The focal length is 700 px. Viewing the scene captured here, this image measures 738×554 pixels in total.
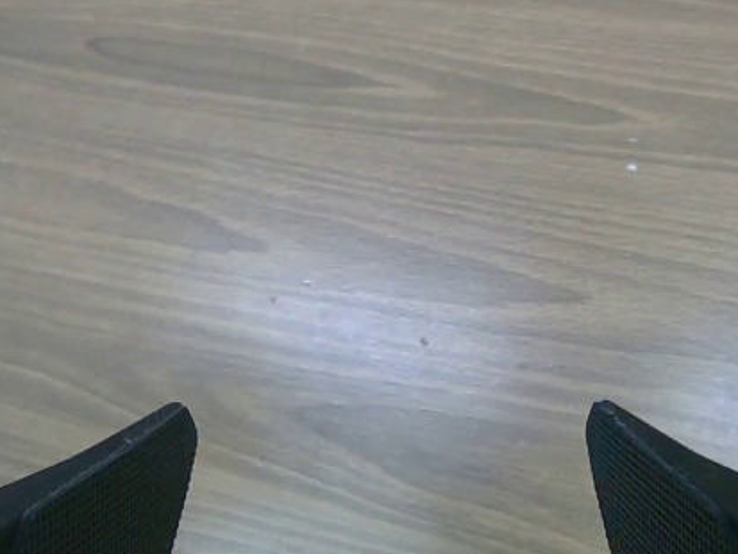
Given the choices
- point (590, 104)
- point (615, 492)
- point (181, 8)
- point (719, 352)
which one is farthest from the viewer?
point (181, 8)

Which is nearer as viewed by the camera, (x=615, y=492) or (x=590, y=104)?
(x=615, y=492)

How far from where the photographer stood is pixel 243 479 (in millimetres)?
283

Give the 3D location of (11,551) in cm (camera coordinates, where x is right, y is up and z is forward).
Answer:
(-4.3, -3.3, 8.4)

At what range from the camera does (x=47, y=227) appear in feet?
1.132

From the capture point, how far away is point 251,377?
293mm

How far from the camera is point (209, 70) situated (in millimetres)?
336

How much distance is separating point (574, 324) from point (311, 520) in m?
0.127

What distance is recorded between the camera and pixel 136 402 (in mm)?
307

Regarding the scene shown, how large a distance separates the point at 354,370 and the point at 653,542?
7.17 inches

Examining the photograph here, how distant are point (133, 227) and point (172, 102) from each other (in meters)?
0.062

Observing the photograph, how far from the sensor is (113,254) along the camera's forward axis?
32.9 centimetres

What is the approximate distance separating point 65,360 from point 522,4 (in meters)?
0.253

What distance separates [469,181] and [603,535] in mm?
143

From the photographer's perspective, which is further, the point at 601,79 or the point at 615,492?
the point at 601,79

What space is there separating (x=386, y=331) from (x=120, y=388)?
0.405ft

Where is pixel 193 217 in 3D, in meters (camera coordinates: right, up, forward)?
(-0.077, 0.026, 0.320)

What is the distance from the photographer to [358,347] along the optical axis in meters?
0.281

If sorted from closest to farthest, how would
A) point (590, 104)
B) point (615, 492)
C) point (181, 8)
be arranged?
1. point (615, 492)
2. point (590, 104)
3. point (181, 8)

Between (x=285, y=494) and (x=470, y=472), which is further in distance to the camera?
(x=285, y=494)

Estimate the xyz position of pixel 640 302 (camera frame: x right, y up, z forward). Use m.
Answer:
(0.099, -0.009, 0.251)

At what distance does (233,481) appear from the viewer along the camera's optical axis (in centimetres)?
28.4

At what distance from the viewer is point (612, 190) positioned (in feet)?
0.865
